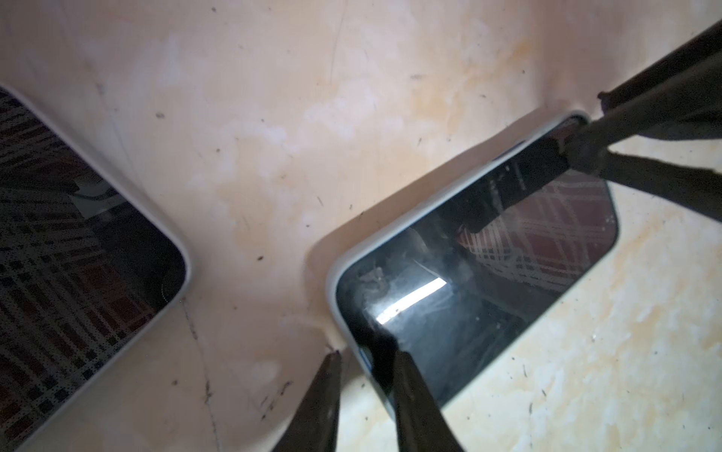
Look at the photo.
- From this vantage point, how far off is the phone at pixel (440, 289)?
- Roughly 0.101 meters
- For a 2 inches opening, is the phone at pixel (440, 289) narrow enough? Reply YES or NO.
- NO
